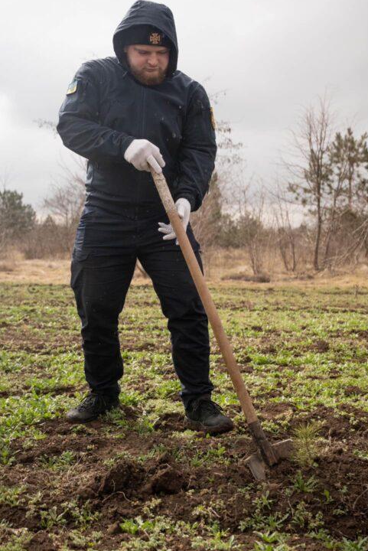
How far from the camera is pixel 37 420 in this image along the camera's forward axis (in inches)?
131

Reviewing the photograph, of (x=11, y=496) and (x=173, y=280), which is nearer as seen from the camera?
(x=11, y=496)

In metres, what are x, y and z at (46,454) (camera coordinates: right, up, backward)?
(-0.76, -0.99, -2.82)

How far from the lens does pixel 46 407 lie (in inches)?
140

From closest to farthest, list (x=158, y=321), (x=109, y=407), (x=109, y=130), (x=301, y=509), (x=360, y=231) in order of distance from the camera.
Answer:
(x=301, y=509) < (x=109, y=130) < (x=109, y=407) < (x=158, y=321) < (x=360, y=231)

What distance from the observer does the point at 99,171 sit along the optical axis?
3067mm

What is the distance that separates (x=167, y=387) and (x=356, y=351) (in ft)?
7.57

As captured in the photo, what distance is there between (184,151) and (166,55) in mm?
609

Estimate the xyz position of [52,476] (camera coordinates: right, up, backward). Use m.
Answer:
(-0.66, -1.00, -2.56)

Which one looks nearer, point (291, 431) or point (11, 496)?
point (11, 496)

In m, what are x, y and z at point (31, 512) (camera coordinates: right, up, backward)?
(-0.66, -1.03, -2.24)

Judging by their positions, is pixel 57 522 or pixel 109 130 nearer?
pixel 57 522

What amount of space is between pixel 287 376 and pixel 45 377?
211 cm

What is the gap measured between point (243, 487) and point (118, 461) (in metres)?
0.65

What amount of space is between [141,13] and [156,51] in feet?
0.80

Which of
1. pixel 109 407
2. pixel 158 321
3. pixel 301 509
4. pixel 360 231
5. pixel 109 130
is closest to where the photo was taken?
pixel 301 509

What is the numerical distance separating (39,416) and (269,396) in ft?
5.48

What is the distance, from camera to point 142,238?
3073mm

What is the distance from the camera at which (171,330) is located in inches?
124

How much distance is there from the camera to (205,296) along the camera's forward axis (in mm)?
2620

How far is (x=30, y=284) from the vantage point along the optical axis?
537 inches

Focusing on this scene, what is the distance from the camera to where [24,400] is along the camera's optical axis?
12.2 ft

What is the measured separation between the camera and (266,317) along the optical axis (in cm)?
763
